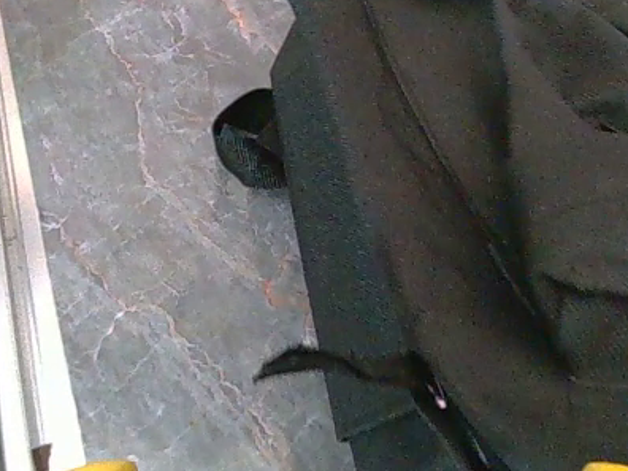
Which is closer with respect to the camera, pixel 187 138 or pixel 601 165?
pixel 601 165

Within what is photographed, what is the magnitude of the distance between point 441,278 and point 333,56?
0.298ft

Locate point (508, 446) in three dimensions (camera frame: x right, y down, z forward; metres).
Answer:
(0.039, 0.043, 0.121)

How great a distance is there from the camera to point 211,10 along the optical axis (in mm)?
366

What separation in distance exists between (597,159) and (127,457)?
0.193 meters

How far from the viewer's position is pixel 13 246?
0.274m

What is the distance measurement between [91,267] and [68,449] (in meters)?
0.077

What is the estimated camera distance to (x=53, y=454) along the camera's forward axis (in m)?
0.233

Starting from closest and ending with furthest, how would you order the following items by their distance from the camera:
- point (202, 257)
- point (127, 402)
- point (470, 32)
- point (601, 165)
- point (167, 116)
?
point (601, 165) < point (470, 32) < point (127, 402) < point (202, 257) < point (167, 116)

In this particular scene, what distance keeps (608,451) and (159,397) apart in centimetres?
17.6

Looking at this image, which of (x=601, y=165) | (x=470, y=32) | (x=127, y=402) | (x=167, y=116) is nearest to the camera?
(x=601, y=165)

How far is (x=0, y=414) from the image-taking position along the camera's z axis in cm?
23.8

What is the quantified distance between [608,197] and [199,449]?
17.6 centimetres

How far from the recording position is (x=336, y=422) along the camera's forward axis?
9.43 inches

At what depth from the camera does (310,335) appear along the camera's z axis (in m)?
0.269

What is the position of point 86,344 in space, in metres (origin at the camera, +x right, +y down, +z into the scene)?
(-0.091, 0.044, 0.255)

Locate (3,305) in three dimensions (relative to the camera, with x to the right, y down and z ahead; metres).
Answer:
(-0.127, 0.029, 0.262)

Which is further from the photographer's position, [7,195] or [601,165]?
[7,195]

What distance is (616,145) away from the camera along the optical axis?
0.149 meters

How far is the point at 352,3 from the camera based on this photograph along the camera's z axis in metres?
0.223

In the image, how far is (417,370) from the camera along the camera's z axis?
0.452 feet

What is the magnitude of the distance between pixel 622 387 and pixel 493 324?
0.031 metres

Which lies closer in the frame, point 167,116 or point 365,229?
point 365,229
